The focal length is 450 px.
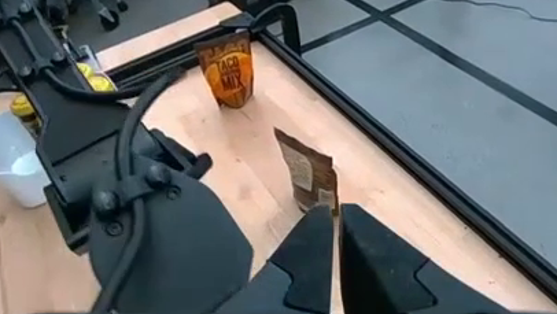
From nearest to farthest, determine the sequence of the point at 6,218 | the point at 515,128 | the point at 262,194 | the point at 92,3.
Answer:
the point at 262,194
the point at 6,218
the point at 515,128
the point at 92,3

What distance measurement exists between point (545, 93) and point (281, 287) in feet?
6.840

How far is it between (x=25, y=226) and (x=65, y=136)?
406 millimetres

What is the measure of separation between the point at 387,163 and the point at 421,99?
143.1 cm

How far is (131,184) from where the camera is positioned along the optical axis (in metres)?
0.185

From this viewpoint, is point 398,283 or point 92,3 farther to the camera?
point 92,3

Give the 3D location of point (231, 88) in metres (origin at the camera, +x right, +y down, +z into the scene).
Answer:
(-0.071, -0.105, 0.678)

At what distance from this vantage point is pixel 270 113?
683 millimetres

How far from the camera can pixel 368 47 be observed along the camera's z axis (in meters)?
2.231

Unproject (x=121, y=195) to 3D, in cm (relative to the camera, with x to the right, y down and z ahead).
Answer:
(-6.4, 1.6, 18.4)

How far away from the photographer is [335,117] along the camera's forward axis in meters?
0.654

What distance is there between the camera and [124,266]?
0.556 ft

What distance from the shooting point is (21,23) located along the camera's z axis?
31.0 cm

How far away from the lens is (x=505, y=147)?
64.65 inches

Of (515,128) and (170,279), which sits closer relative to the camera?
(170,279)

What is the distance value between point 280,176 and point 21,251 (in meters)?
0.341

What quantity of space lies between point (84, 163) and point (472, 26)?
2.358 meters

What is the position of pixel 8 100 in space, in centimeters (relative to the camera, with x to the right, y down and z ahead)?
(-49.0, -10.3, 81.6)

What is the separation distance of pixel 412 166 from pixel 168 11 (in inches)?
100.31

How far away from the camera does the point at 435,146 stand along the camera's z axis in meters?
1.700

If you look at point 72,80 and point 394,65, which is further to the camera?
point 394,65

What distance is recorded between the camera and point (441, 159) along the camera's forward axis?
165.3 cm

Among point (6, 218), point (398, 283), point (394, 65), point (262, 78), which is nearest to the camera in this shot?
point (398, 283)
